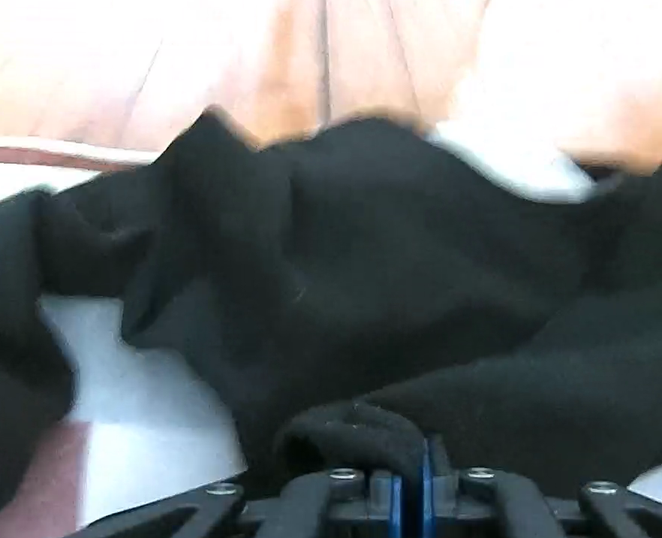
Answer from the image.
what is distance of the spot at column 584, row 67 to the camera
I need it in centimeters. It's about 61.6 centimeters away.
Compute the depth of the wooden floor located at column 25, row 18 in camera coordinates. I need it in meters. I'd say 0.434 meters.
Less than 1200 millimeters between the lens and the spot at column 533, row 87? Yep
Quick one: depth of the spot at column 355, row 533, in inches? The camera is 3.8 inches from the spot at column 355, row 533.
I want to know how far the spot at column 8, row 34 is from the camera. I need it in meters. 0.413 meters from the camera.
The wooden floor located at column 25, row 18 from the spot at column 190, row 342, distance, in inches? About 16.9 inches apart.
